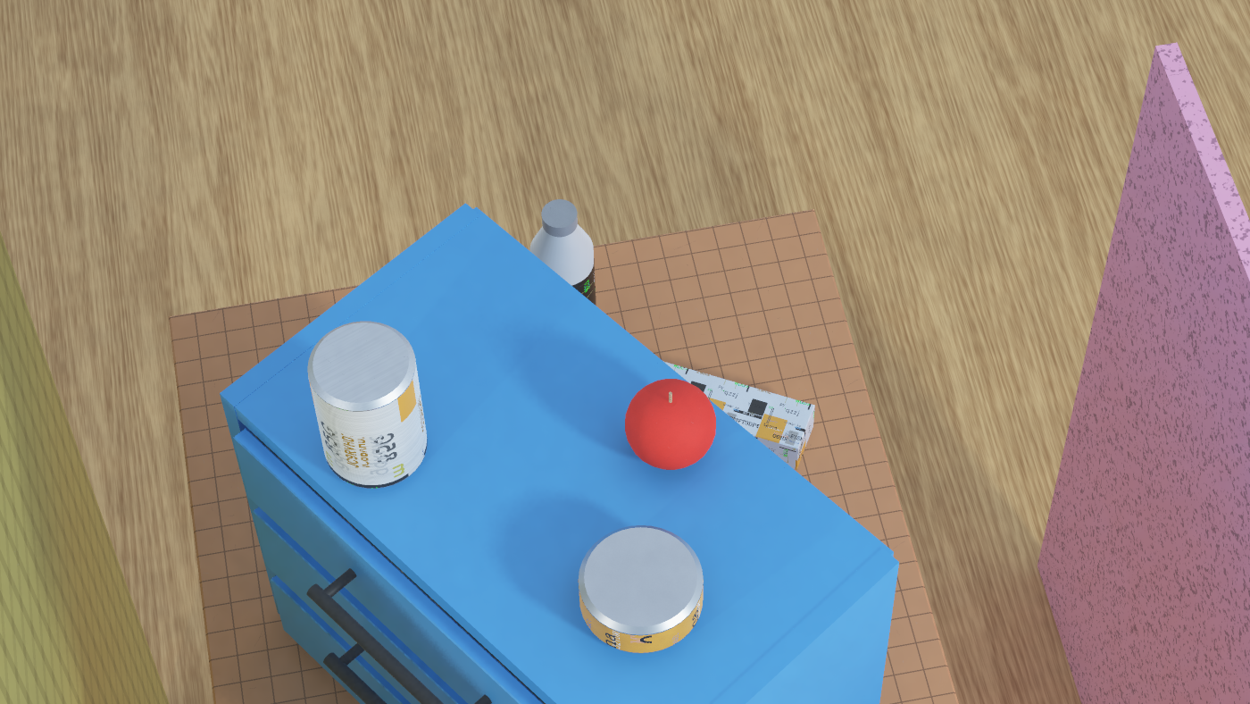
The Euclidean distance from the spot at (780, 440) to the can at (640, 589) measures 0.48 metres.
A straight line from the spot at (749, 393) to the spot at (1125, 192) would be 0.48 metres long.
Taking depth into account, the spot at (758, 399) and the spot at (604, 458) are 0.40 metres apart.
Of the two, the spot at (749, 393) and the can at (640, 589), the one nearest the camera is the can at (640, 589).
